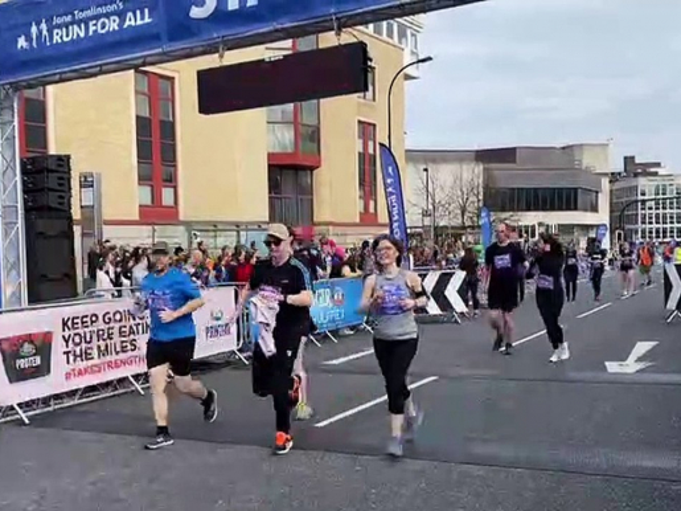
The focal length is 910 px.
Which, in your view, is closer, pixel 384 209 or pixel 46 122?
pixel 46 122

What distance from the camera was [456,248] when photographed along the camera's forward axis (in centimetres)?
4151

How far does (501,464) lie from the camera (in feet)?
22.5

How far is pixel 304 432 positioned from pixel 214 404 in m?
1.11

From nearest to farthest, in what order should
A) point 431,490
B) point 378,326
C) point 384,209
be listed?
point 431,490 < point 378,326 < point 384,209

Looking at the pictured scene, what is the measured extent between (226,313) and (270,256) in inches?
201

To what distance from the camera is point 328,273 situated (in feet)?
63.4

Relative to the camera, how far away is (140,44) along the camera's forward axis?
10868 millimetres

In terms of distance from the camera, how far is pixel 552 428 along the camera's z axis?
8.05 m

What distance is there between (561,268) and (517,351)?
57.6 inches

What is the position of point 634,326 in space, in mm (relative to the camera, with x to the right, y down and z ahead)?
(5537, 1335, 17341)

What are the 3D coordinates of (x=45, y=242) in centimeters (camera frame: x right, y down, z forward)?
(-425, -18, 1304)

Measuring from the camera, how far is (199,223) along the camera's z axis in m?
35.7

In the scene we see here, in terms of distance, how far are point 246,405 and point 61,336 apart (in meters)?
2.11

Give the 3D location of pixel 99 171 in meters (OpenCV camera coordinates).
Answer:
(-8.16, -2.85, 30.72)

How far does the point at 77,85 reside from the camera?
29925mm

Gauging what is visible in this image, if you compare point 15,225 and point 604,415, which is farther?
point 15,225

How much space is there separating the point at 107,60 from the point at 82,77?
2.17 ft

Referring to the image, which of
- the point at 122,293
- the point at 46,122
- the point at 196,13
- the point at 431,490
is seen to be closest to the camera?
the point at 431,490

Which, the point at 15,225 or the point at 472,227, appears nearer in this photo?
the point at 15,225

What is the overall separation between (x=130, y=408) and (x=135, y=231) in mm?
23072

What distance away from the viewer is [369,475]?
660cm

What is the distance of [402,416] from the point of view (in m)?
7.23
